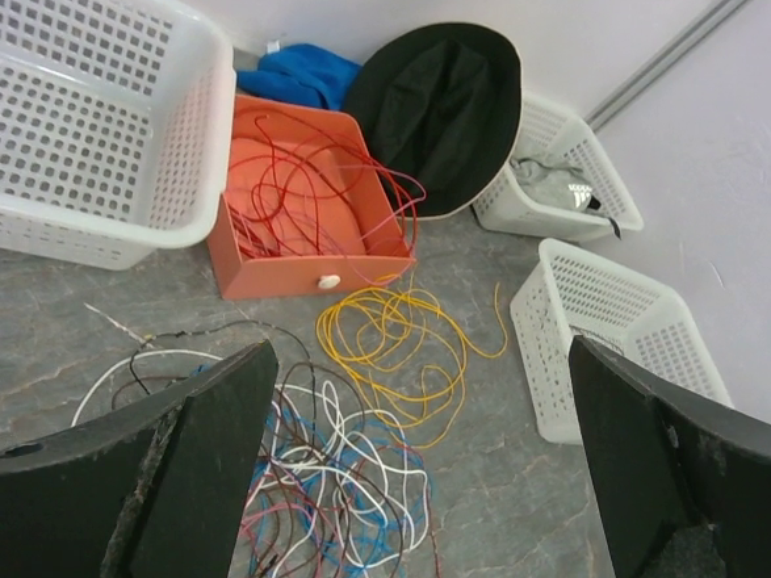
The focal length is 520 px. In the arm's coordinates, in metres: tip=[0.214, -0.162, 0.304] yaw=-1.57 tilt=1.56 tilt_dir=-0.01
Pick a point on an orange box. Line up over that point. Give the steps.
Orange box: pixel (313, 275)
Spot straight below the gripper: (162, 544)
Offset right in the picture ≈ 0.052 m
Offset up in the picture ≈ 0.225 m
Picture right, in the arm's axes = (cos(yaw), sin(yaw)) = (cos(-1.57), sin(-1.57)) = (0.001, -1.000)
Picture up, in the arm's axes = (-sin(yaw), cos(yaw)) = (1.000, 0.001)
Move = offset right * picture right + offset up * picture up = 0.052 * (0.001, -1.000) + 0.225 * (1.000, 0.001) = (0.225, -0.052) m
Goal = tip + move = (0.214, -0.162) + (0.225, -0.052) = (0.439, -0.214) m
Distance to move = sqrt(0.225^2 + (-0.052)^2) = 0.231 m
Lined up before moving (within 0.02 m)? 0.231 >= 0.02, so no
